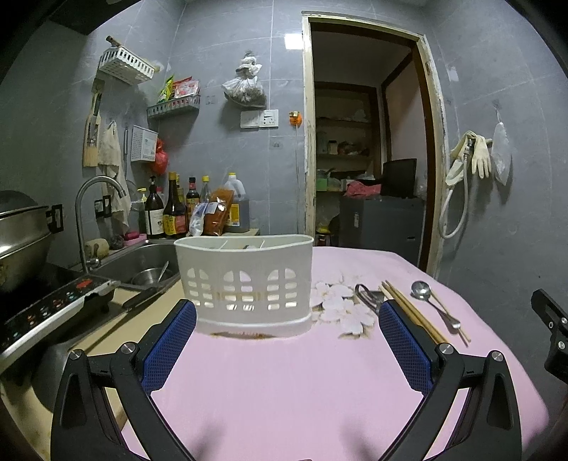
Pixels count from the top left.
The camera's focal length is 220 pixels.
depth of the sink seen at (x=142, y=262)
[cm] Seen from the camera, the sink seen at (x=142, y=262) lies at a depth of 69.7 cm.
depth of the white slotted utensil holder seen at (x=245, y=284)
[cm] Seen from the camera, the white slotted utensil holder seen at (x=245, y=284) lies at a depth of 25.5 cm.
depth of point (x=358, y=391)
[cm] Seen from the camera, point (x=358, y=391) lies at a depth of 17.3 cm.
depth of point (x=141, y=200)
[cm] Seen from the camera, point (x=141, y=200) lies at a depth of 78.5 cm.
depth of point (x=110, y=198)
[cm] Seen from the camera, point (x=110, y=198) lies at a depth of 58.2 cm.
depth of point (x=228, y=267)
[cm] Seen from the camera, point (x=228, y=267) lies at a depth of 24.9 cm.
